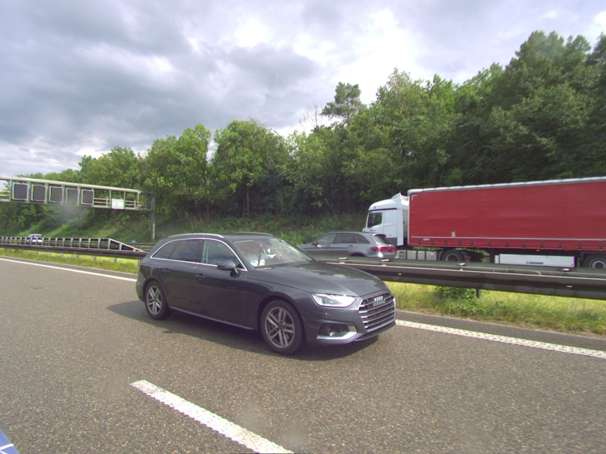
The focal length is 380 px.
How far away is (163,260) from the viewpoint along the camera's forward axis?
5.90 meters

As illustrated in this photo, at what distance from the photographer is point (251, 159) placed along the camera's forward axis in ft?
165

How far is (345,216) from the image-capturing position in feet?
137

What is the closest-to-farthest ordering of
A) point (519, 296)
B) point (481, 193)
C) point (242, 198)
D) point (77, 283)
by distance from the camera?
1. point (519, 296)
2. point (77, 283)
3. point (481, 193)
4. point (242, 198)

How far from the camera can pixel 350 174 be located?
38567 mm

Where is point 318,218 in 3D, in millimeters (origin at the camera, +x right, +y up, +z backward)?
(1798, 937, -45139)

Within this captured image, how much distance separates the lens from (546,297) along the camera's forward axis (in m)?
7.55

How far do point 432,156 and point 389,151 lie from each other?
16.4 ft

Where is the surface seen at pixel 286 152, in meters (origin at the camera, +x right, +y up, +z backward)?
(-2.11, 8.82, -45.72)

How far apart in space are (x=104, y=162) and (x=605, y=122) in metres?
72.8

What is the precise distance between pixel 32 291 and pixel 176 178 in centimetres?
5207

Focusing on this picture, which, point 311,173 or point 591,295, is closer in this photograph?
point 591,295

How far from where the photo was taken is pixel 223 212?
57.1m

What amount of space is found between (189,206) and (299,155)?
993 inches

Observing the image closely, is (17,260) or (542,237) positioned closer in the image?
(542,237)

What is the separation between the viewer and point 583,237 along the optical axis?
1641cm

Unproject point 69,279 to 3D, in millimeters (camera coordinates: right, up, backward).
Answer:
(-7379, -1619, -11410)

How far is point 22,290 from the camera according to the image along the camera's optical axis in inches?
373

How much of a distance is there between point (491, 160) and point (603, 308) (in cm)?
2995

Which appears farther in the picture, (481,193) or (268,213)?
(268,213)

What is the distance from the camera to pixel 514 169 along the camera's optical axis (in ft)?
111

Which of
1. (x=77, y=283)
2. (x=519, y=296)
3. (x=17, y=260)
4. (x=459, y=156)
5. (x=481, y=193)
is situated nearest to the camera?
(x=519, y=296)

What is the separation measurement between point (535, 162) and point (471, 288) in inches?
1101
